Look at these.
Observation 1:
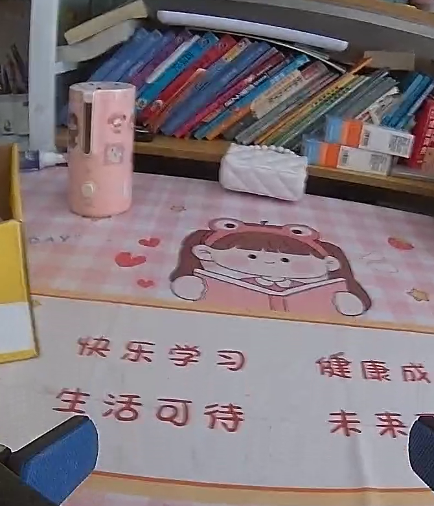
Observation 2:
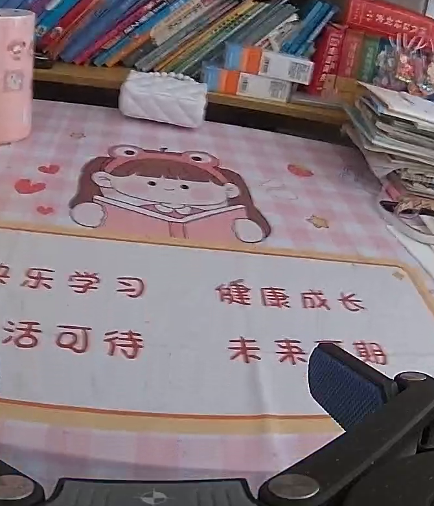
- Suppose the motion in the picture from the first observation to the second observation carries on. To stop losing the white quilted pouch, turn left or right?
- left
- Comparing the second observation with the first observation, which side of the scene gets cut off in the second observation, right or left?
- left
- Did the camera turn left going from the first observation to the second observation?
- no
